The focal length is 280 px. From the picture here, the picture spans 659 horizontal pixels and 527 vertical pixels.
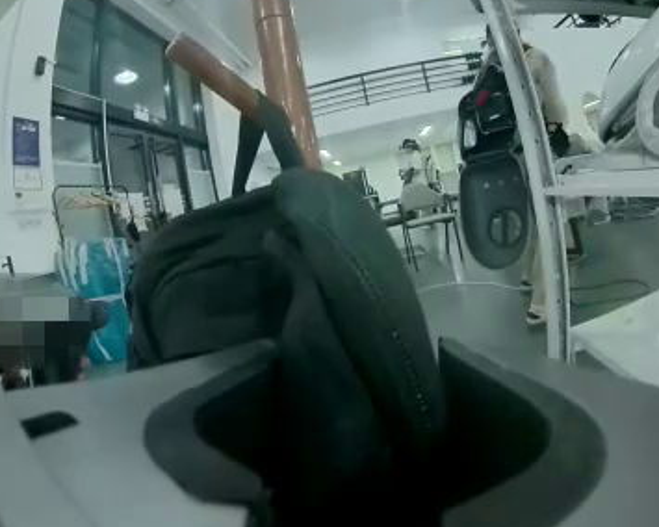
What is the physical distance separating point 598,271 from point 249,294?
6.749 ft

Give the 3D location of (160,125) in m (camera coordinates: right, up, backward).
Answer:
(-2.785, 2.072, -3.865)

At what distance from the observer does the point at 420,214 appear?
2.62 metres

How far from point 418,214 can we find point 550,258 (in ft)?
7.32

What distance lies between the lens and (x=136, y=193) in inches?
137.58

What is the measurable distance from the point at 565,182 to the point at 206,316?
0.59 meters

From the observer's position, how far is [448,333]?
1.42 meters

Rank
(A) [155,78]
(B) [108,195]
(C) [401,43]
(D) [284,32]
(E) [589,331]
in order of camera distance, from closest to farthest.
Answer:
(D) [284,32], (E) [589,331], (B) [108,195], (A) [155,78], (C) [401,43]

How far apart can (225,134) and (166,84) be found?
1.44 metres

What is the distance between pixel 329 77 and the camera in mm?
4872

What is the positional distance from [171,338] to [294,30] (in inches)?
9.81

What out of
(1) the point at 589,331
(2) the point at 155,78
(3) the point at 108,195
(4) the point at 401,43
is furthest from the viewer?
(4) the point at 401,43

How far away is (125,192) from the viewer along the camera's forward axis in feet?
10.58

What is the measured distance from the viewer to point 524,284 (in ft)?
5.10

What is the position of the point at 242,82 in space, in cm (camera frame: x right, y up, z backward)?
(-5.9, 11.1, -15.2)

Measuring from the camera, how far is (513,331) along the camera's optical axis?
122.3 cm

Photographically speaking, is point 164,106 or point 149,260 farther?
point 164,106

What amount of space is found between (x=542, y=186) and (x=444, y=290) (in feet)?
5.20

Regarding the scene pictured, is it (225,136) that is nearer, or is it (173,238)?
(173,238)

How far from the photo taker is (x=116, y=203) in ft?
10.12

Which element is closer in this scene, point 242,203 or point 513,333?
point 242,203

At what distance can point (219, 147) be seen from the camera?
5.05m

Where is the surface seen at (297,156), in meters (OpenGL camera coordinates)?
(-0.021, 0.066, -0.168)
